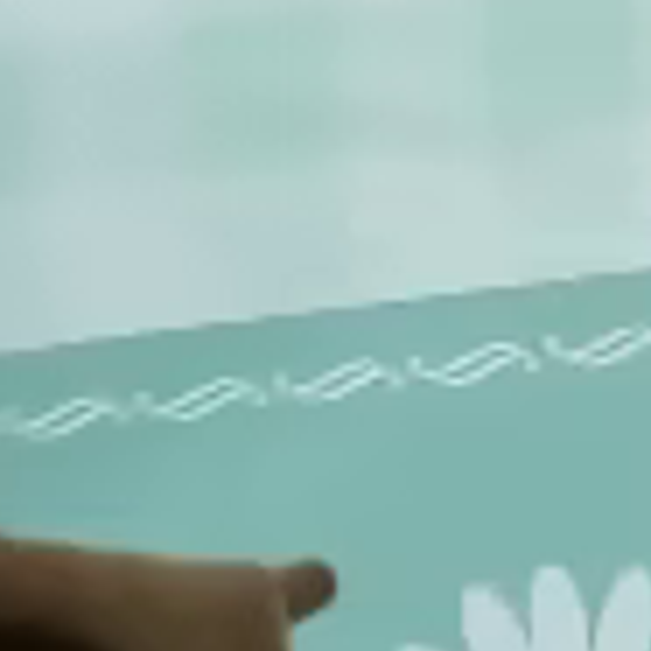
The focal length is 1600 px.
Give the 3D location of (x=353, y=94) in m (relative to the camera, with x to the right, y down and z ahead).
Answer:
(0.007, -0.062, 0.437)

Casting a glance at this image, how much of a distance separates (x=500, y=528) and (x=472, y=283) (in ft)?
0.21

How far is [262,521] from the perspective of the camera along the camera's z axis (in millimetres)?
417

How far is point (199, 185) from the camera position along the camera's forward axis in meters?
0.43

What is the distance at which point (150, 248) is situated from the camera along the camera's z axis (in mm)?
427

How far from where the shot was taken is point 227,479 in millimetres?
418

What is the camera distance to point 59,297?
1.388 feet

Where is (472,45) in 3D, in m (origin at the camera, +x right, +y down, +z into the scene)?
(0.039, -0.075, 0.441)

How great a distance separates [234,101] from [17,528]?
128 mm

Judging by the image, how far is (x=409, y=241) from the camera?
16.99 inches

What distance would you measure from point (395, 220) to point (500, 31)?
0.06 meters

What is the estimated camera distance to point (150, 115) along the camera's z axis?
43.3 cm

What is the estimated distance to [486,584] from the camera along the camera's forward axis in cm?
41.8

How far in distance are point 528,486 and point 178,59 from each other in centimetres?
14.7

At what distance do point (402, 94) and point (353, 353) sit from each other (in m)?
0.07

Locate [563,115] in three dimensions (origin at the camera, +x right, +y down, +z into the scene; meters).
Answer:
(0.063, -0.056, 0.439)

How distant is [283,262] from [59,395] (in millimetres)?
69

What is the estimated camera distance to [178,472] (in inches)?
16.44
